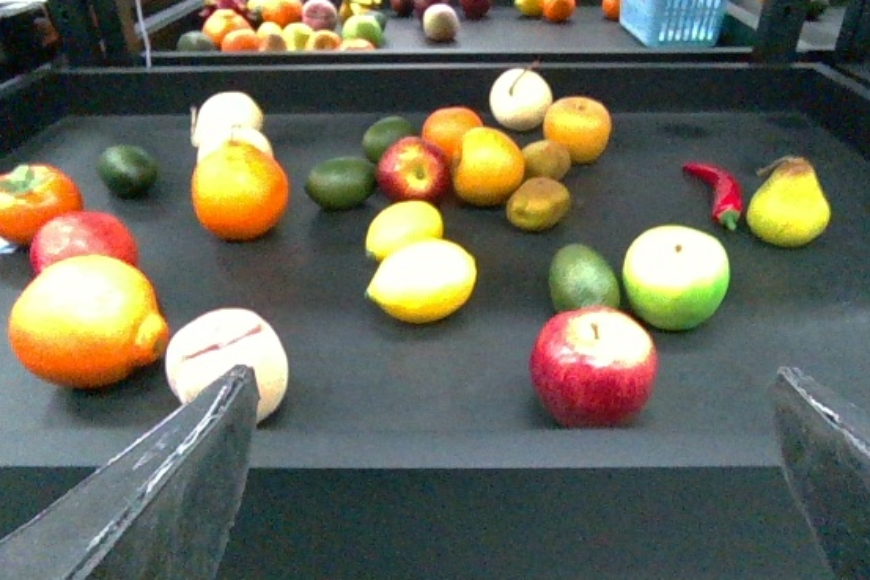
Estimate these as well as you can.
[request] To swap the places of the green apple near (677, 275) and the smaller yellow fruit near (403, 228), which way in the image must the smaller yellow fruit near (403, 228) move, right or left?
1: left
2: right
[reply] 2
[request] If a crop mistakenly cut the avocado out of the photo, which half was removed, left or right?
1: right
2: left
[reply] 1
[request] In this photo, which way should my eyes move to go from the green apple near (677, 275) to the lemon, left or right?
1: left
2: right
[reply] 1
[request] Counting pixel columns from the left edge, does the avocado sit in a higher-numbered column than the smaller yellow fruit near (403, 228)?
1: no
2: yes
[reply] 2
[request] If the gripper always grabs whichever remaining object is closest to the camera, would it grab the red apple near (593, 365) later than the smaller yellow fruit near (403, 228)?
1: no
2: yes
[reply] 1
